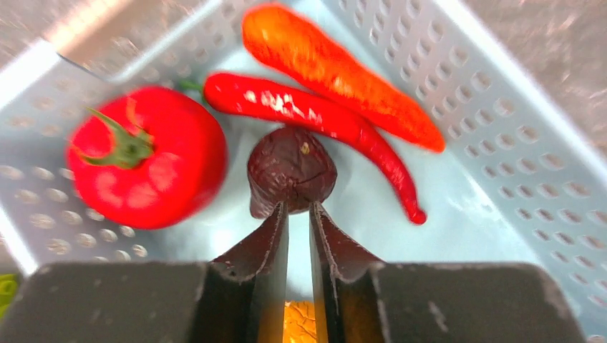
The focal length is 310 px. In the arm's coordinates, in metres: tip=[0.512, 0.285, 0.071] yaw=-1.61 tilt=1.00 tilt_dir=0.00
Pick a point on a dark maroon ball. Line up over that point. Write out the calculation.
Dark maroon ball: at (291, 171)
Spot straight below the gripper: (300, 207)
Offset right in the image ≈ -0.005 m
Offset up in the image ≈ 0.018 m
Image right, in the arm's axes = (cos(yaw), sin(yaw)) = (cos(-1.61), sin(-1.61)) = (-0.039, -0.999)
Image up, in the arm's axes = (-sin(yaw), cos(yaw)) = (0.999, -0.039)
Move = offset right × image right + offset up × image up = -0.005 × (-0.039, -0.999) + 0.018 × (0.999, -0.039) = (0.018, 0.004) m
Target = tip + move = (0.512, 0.285) + (0.018, 0.004) = (0.530, 0.289) m
Length of the move = √(0.018² + 0.004²) = 0.018 m
Lined up to begin with (within 0.02 m)? 0.018 < 0.02, so yes
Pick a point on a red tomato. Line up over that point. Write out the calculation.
Red tomato: at (148, 156)
Spot straight below the gripper: (300, 207)
Offset right in the image ≈ -0.073 m
Offset up in the image ≈ 0.024 m
Image right, in the arm's axes = (cos(yaw), sin(yaw)) = (cos(-1.61), sin(-1.61)) = (-0.039, -0.999)
Image up, in the arm's axes = (-sin(yaw), cos(yaw)) = (0.999, -0.039)
Move = offset right × image right + offset up × image up = -0.073 × (-0.039, -0.999) + 0.024 × (0.999, -0.039) = (0.027, 0.072) m
Target = tip + move = (0.512, 0.285) + (0.027, 0.072) = (0.539, 0.357) m
Length of the move = √(0.027² + 0.072²) = 0.077 m
Lined up to begin with (within 0.02 m)? 0.077 ≥ 0.02, so no
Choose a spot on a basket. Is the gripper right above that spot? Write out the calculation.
Basket: at (512, 194)
Spot straight below the gripper: (300, 207)
Offset right in the image ≈ 0.117 m
Offset up in the image ≈ 0.006 m
Image right, in the arm's axes = (cos(yaw), sin(yaw)) = (cos(-1.61), sin(-1.61)) = (-0.039, -0.999)
Image up, in the arm's axes = (-sin(yaw), cos(yaw)) = (0.999, -0.039)
Move = offset right × image right + offset up × image up = 0.117 × (-0.039, -0.999) + 0.006 × (0.999, -0.039) = (0.001, -0.117) m
Target = tip + move = (0.512, 0.285) + (0.001, -0.117) = (0.513, 0.168) m
Length of the move = √(0.001² + (-0.117)²) = 0.117 m
Lined up (within 0.02 m)? 0.117 ≥ 0.02, so no
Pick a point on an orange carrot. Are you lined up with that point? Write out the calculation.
Orange carrot: at (287, 43)
Spot straight below the gripper: (300, 207)
Offset right in the image ≈ -0.007 m
Offset up in the image ≈ 0.089 m
Image right, in the arm's axes = (cos(yaw), sin(yaw)) = (cos(-1.61), sin(-1.61)) = (-0.039, -0.999)
Image up, in the arm's axes = (-sin(yaw), cos(yaw)) = (0.999, -0.039)
Move = offset right × image right + offset up × image up = -0.007 × (-0.039, -0.999) + 0.089 × (0.999, -0.039) = (0.089, 0.004) m
Target = tip + move = (0.512, 0.285) + (0.089, 0.004) = (0.601, 0.289) m
Length of the move = √(0.089² + 0.004²) = 0.089 m
Lined up (within 0.02 m)? 0.089 ≥ 0.02, so no
